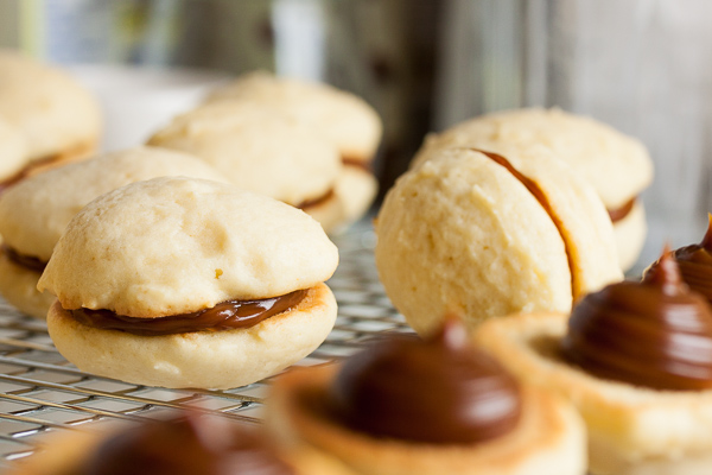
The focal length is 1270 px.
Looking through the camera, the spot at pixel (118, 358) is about 24.3 cm away.
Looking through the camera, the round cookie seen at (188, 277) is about 23.7 cm away.
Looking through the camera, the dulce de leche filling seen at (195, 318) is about 24.0 cm away.
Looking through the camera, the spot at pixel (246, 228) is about 24.4 cm away.
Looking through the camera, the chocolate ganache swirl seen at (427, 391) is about 18.5 cm away.
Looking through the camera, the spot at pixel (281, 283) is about 24.2 cm away.
